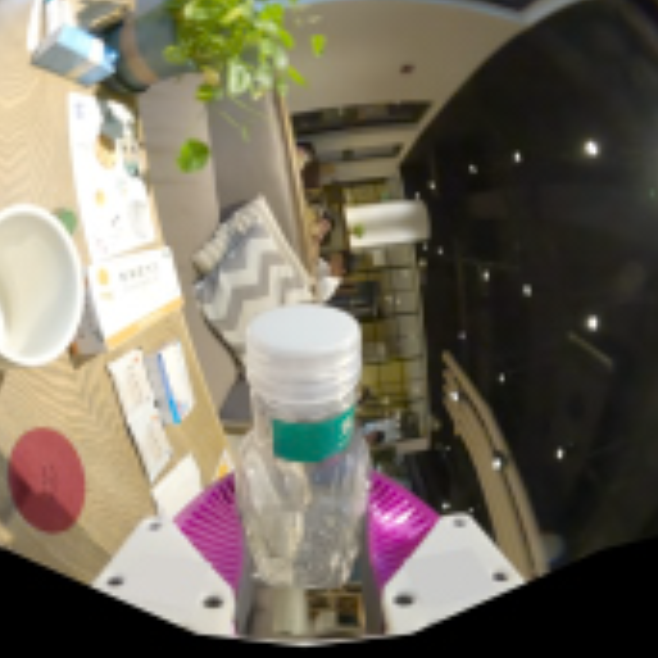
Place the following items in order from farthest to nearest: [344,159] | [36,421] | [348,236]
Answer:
1. [344,159]
2. [348,236]
3. [36,421]

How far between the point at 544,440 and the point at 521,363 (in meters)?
0.964

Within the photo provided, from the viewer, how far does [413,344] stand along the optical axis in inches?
249.16

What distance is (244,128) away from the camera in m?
1.150

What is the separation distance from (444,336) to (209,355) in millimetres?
5497

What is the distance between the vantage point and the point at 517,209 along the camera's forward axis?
2966 mm

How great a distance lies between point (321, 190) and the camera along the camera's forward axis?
156.27 inches

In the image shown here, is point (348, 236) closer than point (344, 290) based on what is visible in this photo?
Yes

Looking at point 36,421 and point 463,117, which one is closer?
point 36,421

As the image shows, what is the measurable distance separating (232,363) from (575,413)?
312.1 cm

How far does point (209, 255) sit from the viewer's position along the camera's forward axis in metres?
1.052

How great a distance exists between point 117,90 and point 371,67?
2.478m

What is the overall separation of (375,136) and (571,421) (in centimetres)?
424.3

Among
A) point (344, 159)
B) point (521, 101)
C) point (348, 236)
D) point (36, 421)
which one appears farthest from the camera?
point (344, 159)

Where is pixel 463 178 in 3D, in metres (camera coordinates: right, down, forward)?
(1.837, -2.018, 3.947)

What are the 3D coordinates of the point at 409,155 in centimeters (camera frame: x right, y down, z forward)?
(140.7, -292.7, 504.9)

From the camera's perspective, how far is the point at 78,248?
256 millimetres

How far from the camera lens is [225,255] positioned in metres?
1.096

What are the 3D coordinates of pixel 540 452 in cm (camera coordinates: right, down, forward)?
(248.4, 137.9, 311.8)

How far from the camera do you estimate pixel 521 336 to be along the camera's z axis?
3.471 metres

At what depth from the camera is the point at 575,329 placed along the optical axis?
2441 millimetres

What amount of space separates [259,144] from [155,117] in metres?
0.509

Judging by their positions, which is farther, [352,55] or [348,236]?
[348,236]
